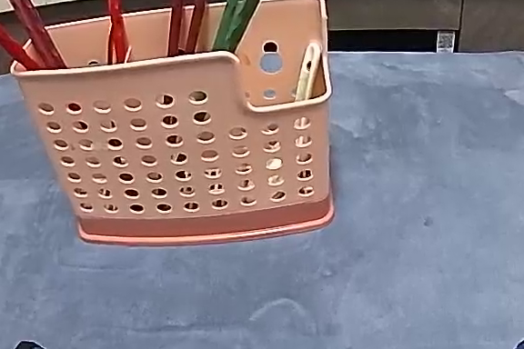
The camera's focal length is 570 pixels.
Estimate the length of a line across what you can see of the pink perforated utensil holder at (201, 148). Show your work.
Actual size ~ 15.9 cm
Edge pixels: (165, 8), (188, 242)
Size in the image = sqrt((188 - 165)**2 + (242 - 8)**2) = 235 px
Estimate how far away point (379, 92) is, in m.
0.50
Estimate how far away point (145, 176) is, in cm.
34.9
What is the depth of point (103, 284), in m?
0.37
